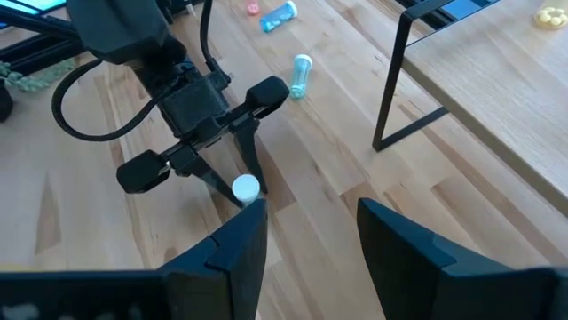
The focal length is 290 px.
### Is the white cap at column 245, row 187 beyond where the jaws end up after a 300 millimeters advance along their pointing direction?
no

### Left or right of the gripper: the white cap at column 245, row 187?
left

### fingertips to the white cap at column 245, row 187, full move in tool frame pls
left: 54 millimeters / down: 67 millimeters / forward: 157 millimeters

